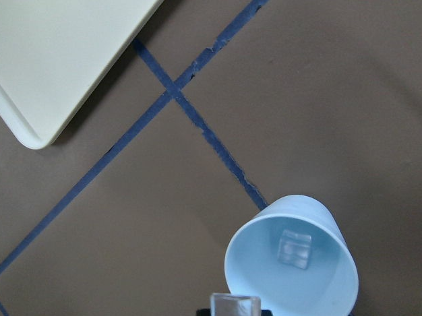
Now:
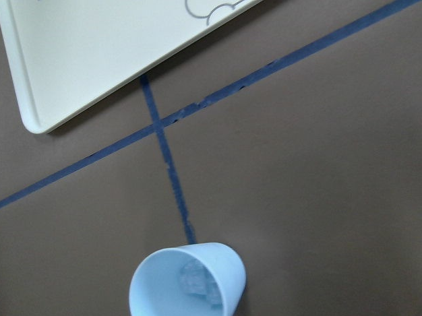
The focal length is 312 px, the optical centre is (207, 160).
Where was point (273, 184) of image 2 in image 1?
[332, 106]
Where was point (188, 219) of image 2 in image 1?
[245, 179]
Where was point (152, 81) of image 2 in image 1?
[148, 43]
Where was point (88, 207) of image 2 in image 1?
[128, 206]
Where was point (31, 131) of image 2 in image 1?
[33, 148]
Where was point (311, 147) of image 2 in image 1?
[365, 47]
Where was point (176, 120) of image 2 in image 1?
[192, 76]
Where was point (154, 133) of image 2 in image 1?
[172, 100]
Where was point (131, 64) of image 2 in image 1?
[117, 31]
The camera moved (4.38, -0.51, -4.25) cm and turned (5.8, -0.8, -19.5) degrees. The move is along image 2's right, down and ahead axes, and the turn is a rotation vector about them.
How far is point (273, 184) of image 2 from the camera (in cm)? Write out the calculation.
Same point in image 1: (332, 106)
Lens distortion: small
Without the rotation = (332, 106) rotated by (-5.8, 0.8, 19.5) degrees = (342, 183)
Shift in x = 342 - 273 = 69 px
Pixels from centre = 342 - 207 = 135 px
Depth = (focal length * move right - pixels from centre * move ahead) / shift = (312 * 4.38 - 135 * (-4.25)) / 69 = (1366.56 - (-573.75)) / 69 = 1940.31 / 69 = 28.1 cm
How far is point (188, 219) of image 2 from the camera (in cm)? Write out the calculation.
Same point in image 1: (245, 179)
Lens distortion: small
Without the rotation = (245, 179) rotated by (-5.8, 0.8, 19.5) degrees = (236, 223)
Shift in x = 236 - 188 = 48 px
Pixels from centre = 236 - 207 = 29 px
Depth = (focal length * move right - pixels from centre * move ahead) / shift = (312 * 4.38 - 29 * (-4.25)) / 48 = (1366.56 - (-123.25)) / 48 = 1489.81 / 48 = 31.0 cm
